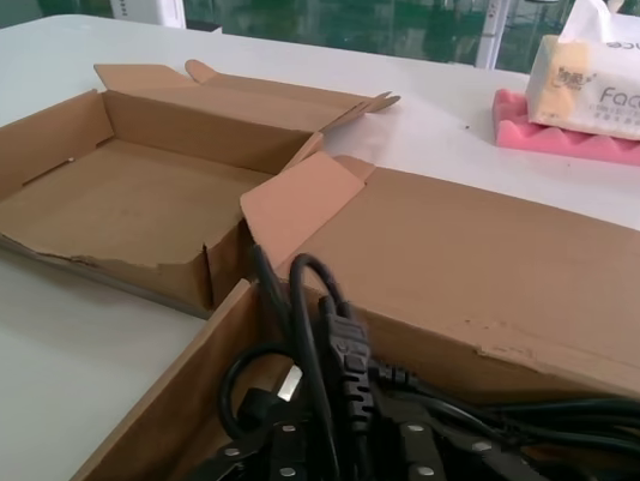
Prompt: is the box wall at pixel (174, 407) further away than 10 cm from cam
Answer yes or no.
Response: Yes.

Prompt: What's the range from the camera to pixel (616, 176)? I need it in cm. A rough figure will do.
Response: 44 cm.

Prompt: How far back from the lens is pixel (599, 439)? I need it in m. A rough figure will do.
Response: 0.20 m.

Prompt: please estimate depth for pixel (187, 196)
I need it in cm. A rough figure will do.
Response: 41 cm.

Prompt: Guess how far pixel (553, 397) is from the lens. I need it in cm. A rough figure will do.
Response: 22 cm.

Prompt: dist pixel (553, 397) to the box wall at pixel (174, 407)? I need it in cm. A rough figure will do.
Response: 18 cm.

